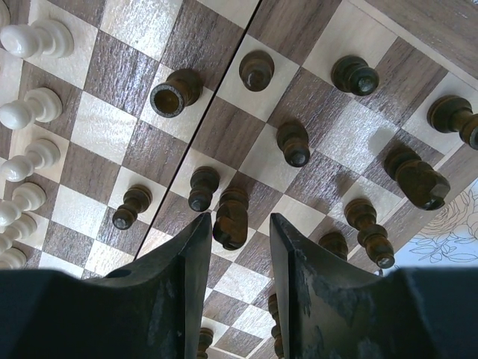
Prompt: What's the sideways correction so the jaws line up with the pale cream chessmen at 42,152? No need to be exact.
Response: 0.10 m left to line up with the pale cream chessmen at 42,152.

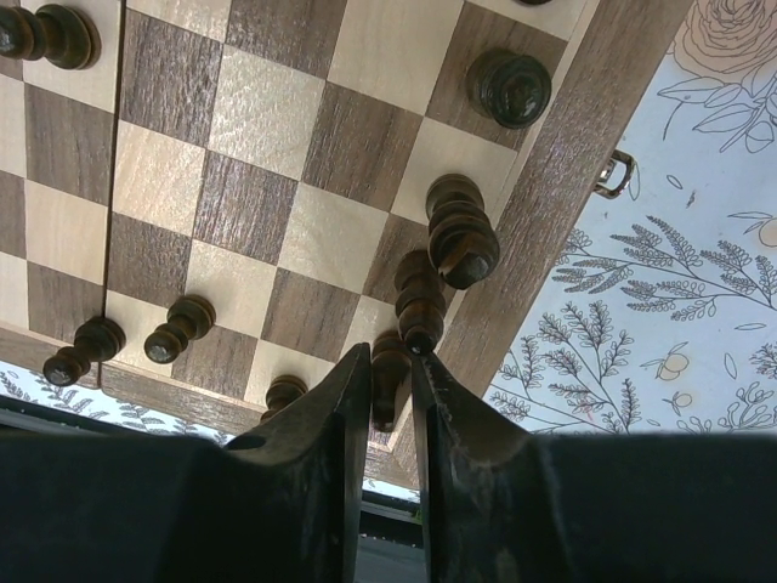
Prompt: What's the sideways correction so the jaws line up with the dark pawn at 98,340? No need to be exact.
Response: 0.10 m left to line up with the dark pawn at 98,340.

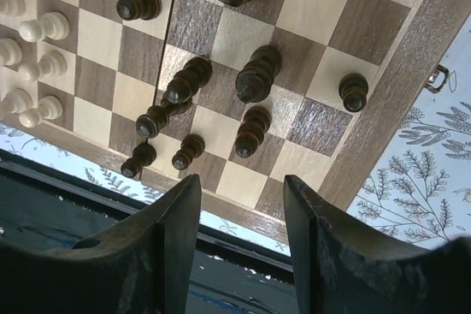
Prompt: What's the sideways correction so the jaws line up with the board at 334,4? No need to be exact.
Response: 0.05 m right to line up with the board at 334,4.

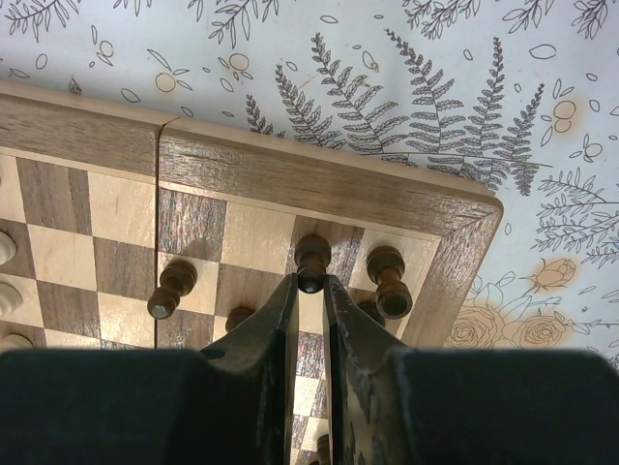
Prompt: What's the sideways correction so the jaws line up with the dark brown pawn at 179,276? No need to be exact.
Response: 0.06 m left to line up with the dark brown pawn at 179,276.

